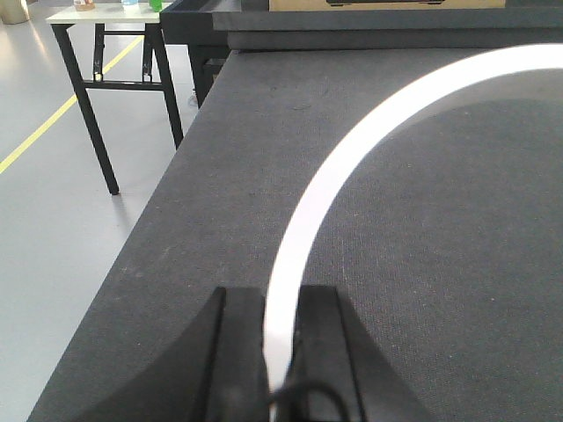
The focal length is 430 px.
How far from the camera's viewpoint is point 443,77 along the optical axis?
4.39 inches

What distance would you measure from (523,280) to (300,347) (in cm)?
39.0

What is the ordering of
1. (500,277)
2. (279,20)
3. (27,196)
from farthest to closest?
(27,196) > (279,20) > (500,277)

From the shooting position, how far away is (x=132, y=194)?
1.885 meters

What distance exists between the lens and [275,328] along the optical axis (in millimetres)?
93

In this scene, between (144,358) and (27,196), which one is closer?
(144,358)

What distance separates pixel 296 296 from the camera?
0.097 meters

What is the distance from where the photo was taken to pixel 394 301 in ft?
1.282

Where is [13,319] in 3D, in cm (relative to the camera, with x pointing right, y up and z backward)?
(-81.4, -40.9, -138.9)

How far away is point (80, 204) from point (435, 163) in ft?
5.387

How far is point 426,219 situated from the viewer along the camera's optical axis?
477 millimetres

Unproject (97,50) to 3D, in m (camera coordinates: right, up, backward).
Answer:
(-0.628, 0.511, -1.588)

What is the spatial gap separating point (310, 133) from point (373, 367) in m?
0.598

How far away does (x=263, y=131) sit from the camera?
0.675 metres

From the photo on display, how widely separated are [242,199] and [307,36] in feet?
1.808

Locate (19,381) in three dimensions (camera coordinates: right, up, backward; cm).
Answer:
(-69.7, -53.3, -121.6)

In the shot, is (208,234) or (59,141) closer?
(208,234)

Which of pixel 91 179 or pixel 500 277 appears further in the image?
pixel 91 179

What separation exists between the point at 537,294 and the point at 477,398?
0.126 m

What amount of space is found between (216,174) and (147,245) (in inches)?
5.92

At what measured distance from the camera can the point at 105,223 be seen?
1739mm

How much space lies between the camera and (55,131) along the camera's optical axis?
94.76 inches

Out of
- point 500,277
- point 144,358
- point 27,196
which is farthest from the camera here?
point 27,196
